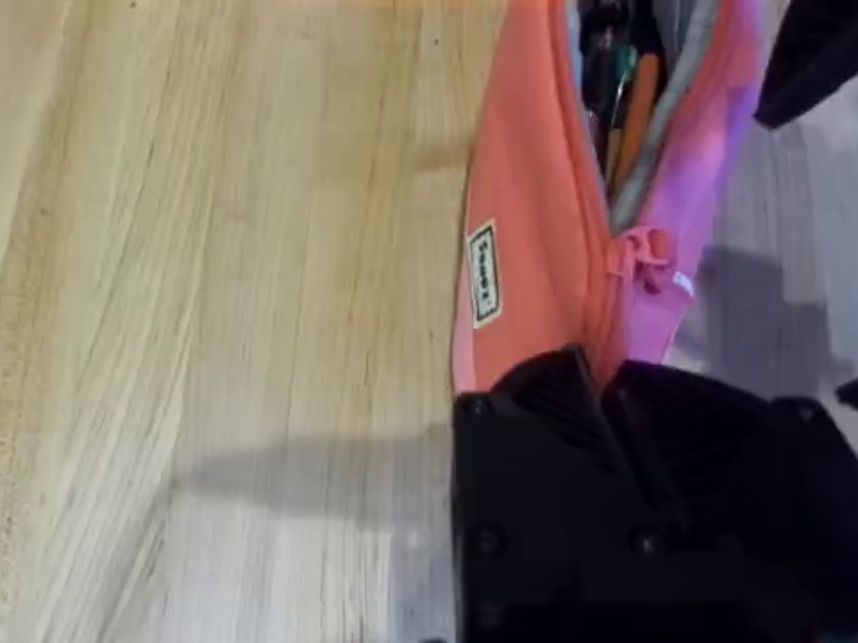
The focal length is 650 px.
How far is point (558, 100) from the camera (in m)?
0.194
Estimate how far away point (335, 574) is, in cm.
25.4
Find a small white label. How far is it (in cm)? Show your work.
Position in the image: (483, 274)
Endpoints: (480, 228), (487, 322)
Span in pixels = sqrt((487 - 480)^2 + (322 - 228)^2) = 94 px
Physical span ≈ 3.2 cm
Depth = focal length * physical span / span in pixels = 650 * 3.2 / 94 = 22.1 cm
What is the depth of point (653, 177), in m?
0.200
